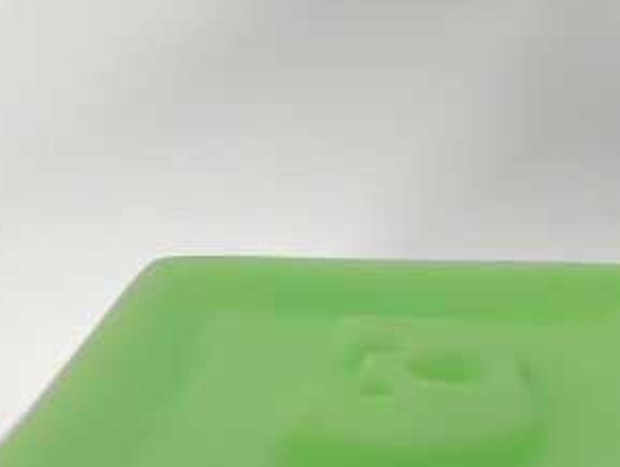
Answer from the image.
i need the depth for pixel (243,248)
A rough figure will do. Close to 9 inches.
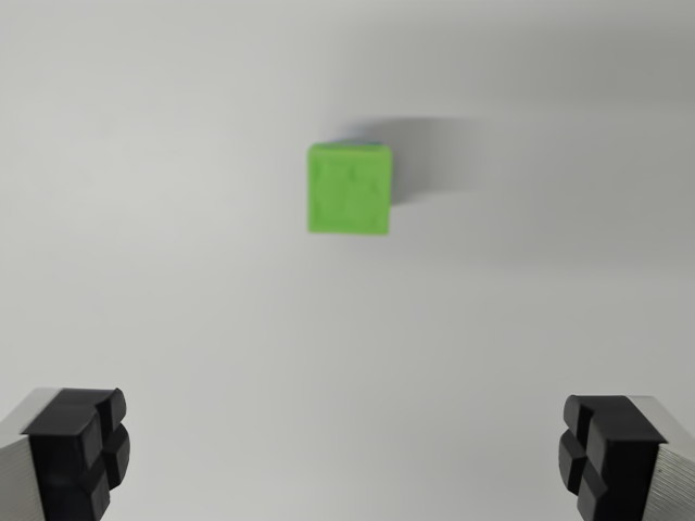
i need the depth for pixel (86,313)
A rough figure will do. Close to 19 inches.
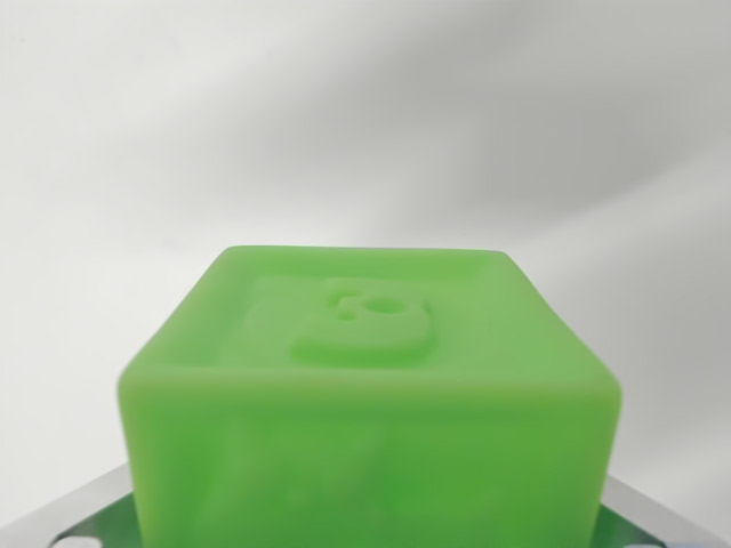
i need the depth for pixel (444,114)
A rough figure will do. Close to 9 inches.
